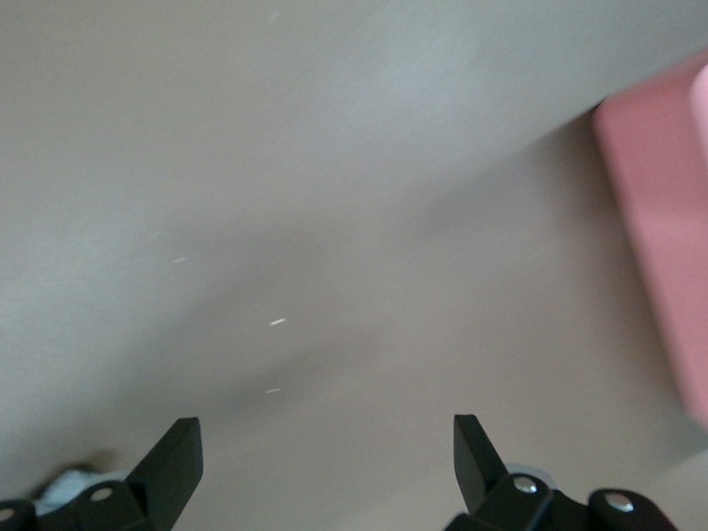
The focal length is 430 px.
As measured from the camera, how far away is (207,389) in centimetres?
33.6

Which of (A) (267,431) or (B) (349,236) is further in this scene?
(A) (267,431)

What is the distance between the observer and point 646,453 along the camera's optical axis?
15.13 inches

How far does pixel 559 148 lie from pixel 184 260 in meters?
0.29

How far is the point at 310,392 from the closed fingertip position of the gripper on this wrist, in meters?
0.19

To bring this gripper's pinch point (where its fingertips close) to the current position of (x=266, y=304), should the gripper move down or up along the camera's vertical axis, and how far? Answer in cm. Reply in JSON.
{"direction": "up", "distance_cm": 3.1}

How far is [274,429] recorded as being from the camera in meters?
0.35

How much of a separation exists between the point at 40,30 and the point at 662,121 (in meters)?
0.39

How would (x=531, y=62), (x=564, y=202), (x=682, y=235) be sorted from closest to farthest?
(x=682, y=235), (x=531, y=62), (x=564, y=202)

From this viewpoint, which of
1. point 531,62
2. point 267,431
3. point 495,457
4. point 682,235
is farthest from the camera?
point 267,431

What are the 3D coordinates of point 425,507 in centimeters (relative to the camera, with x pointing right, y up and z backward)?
(6.1, -21.3, -37.8)

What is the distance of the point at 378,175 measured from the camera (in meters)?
0.31

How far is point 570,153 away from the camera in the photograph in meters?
0.32

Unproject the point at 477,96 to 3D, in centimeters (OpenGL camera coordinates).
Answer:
(8.6, 12.2, -30.4)

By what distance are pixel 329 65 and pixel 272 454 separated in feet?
1.00

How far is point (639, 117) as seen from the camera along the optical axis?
26.8cm

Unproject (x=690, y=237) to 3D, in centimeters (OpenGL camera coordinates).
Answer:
(21.4, 1.9, -27.1)

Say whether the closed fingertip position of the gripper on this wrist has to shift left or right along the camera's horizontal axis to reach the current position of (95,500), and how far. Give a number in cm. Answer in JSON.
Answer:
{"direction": "left", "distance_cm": 5.1}

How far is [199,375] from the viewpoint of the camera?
1.091ft

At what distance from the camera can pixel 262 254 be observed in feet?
1.04

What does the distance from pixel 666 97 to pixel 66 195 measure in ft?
1.26

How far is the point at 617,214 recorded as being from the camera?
33.0 cm

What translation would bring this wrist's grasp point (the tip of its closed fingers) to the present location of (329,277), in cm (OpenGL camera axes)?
(-1.0, 5.2, -16.1)

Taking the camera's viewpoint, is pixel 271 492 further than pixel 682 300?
Yes

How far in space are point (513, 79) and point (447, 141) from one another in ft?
0.21

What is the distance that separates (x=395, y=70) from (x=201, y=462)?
265 millimetres
